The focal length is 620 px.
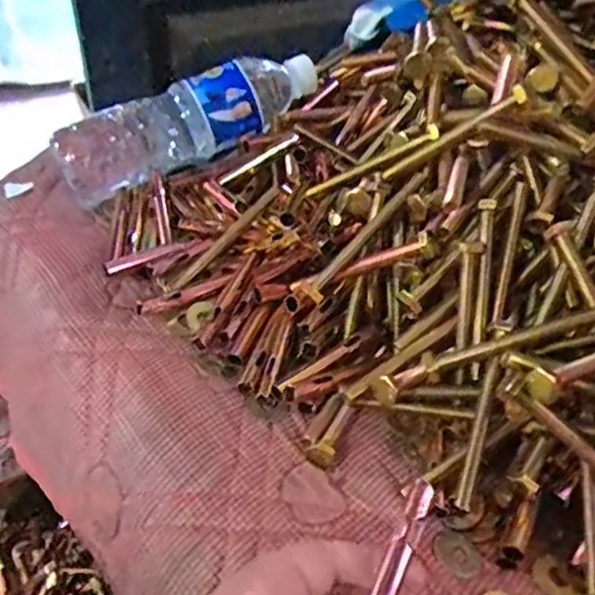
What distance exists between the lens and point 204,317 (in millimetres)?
409

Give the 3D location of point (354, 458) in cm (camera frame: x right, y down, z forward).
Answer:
(3.2, 9.1, 35.2)

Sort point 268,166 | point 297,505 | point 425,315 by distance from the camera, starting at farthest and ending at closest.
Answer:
point 268,166 > point 425,315 > point 297,505

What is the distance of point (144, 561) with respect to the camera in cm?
33.1

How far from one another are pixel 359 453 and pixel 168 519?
4.36 inches

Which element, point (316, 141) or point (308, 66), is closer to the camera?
point (316, 141)

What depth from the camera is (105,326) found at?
0.406m

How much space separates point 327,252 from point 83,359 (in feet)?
0.554

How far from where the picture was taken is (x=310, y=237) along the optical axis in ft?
1.368

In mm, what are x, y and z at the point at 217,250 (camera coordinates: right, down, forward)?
(-56, -34, 440)

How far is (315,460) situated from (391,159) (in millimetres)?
197

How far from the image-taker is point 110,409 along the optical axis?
374 mm

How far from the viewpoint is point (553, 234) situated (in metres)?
0.351

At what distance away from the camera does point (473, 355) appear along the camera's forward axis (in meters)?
0.348

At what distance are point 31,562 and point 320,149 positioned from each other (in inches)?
20.71

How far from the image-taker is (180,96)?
1.626 ft

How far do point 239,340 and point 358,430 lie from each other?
0.310 ft

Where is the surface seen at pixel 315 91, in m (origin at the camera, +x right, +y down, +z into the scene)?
(0.015, -0.177, 0.533)

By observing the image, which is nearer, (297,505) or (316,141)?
(297,505)

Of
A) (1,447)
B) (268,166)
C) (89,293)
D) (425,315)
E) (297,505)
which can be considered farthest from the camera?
(1,447)

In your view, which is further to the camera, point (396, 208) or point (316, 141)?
point (316, 141)

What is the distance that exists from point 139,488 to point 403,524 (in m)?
0.153

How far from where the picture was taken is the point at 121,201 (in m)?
0.481
